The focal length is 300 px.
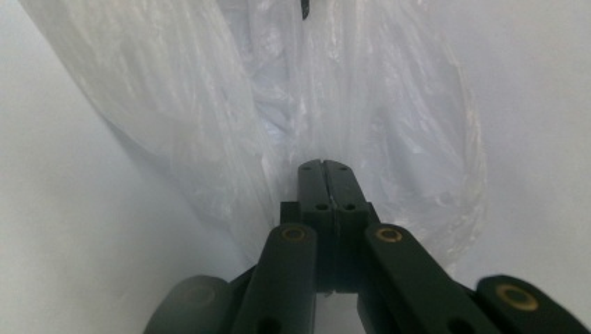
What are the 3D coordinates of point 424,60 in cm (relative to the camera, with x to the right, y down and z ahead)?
(5.5, -4.5, 12.8)

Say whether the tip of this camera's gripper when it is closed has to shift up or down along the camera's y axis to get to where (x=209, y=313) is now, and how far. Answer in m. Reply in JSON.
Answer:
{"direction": "down", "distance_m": 0.019}

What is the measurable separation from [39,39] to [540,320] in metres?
0.135

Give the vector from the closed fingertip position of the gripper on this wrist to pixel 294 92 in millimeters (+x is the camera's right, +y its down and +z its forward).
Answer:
(-9, -35, 5)

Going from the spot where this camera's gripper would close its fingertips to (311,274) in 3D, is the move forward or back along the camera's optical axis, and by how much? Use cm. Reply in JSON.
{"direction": "back", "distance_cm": 5.4}

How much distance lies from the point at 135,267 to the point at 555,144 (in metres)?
0.191

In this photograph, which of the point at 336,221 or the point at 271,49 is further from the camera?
the point at 271,49

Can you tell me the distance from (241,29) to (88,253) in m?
0.095

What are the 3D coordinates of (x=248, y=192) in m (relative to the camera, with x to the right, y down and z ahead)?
(-0.016, 0.009, 0.108)

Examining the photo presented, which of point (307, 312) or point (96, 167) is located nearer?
point (307, 312)

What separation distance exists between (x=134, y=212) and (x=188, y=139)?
35mm

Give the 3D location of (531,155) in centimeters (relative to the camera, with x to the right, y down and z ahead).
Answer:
(11.7, -0.6, 14.9)

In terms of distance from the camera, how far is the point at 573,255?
0.494 ft

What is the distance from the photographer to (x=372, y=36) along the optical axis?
0.406ft

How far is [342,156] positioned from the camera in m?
0.122

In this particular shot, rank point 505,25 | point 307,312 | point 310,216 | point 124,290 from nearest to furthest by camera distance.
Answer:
1. point 307,312
2. point 310,216
3. point 124,290
4. point 505,25

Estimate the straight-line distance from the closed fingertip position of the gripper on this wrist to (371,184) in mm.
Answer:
29

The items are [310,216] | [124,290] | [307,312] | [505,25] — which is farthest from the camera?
[505,25]

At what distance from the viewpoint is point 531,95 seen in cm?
14.2

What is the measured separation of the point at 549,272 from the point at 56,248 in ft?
0.705

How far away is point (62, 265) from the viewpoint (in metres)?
0.098

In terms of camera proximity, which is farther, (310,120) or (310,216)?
(310,120)

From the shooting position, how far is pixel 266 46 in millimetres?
115

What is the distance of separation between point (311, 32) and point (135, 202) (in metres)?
0.093

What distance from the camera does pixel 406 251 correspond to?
0.065 meters

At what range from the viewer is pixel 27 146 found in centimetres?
10.0

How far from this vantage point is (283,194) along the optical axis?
0.372ft
